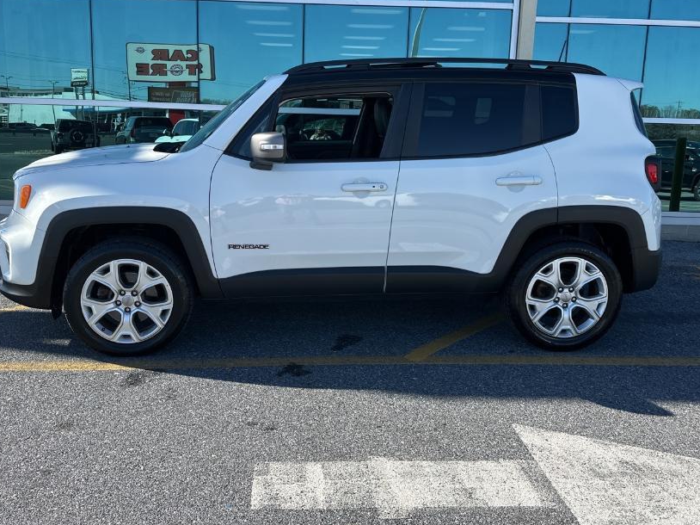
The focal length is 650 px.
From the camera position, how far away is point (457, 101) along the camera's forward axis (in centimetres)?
421

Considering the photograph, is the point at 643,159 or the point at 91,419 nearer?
the point at 91,419

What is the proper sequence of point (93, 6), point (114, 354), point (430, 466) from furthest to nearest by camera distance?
point (93, 6)
point (114, 354)
point (430, 466)

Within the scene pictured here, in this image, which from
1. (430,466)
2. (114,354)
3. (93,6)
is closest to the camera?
(430,466)

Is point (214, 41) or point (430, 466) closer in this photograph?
point (430, 466)

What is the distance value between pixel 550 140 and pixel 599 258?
84 cm

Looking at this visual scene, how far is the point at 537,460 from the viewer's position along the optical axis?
3048 millimetres

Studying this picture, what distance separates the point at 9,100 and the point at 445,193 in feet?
23.8

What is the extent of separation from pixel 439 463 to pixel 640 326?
2720mm

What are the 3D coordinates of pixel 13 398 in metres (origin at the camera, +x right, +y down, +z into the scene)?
(-1.87, 0.75, 3.55)

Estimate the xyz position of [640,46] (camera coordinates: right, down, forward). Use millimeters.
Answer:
(4246, -3156, 9484)

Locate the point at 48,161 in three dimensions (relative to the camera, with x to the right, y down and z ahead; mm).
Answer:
(-2030, -680, 4273)

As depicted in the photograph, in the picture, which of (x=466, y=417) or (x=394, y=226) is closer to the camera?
(x=466, y=417)

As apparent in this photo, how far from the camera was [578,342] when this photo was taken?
4380 mm

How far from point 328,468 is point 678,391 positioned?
2.22 m

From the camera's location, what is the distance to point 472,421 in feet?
11.2

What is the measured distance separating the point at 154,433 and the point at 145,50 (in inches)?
288

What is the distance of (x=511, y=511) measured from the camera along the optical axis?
8.74ft

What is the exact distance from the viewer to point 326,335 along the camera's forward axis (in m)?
4.67

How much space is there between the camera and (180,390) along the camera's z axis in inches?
146

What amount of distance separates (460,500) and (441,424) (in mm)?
660

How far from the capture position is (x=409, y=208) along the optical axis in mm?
4090

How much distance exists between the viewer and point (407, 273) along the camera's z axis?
4.22 meters
